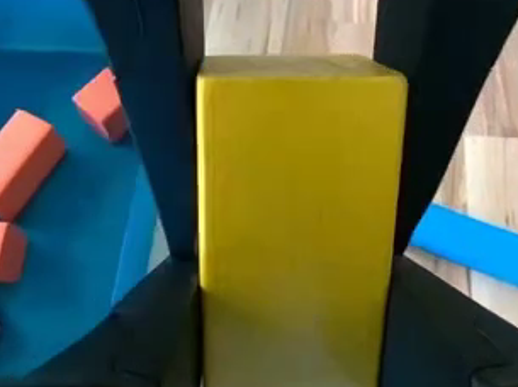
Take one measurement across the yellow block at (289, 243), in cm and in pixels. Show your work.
Real span: about 2.9 cm
Endpoints: (199, 243), (391, 243)
Span in the image = 391 - 199 = 192 px
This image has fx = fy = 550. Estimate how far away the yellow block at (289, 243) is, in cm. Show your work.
Depth = focal length * real span / span in the image = 550 * 2.9 / 192 = 8.3 cm
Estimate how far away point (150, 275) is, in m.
0.089
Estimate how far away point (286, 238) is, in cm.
8.2
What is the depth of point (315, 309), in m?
0.086
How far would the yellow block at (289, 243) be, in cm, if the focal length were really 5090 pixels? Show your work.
Depth = focal length * real span / span in the image = 5090 * 2.9 / 192 = 76.9 cm
